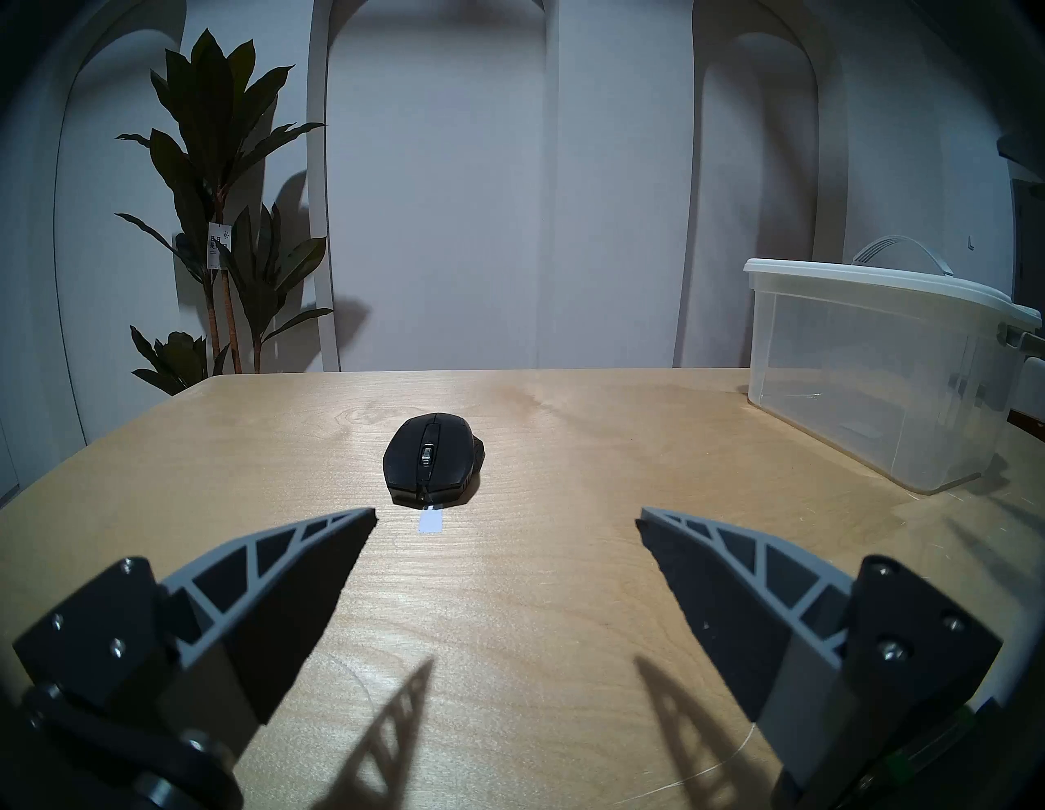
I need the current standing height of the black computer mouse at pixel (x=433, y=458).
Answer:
The black computer mouse at pixel (x=433, y=458) rises 38 mm from the work surface.
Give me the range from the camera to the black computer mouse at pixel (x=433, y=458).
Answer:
The black computer mouse at pixel (x=433, y=458) sits 260 mm from the camera.
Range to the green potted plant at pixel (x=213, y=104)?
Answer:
The estimated depth of the green potted plant at pixel (x=213, y=104) from the camera is 769 mm.
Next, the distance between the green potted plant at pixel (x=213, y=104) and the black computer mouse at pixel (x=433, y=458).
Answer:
Measured point to point, the green potted plant at pixel (x=213, y=104) and the black computer mouse at pixel (x=433, y=458) are 1182 mm apart.
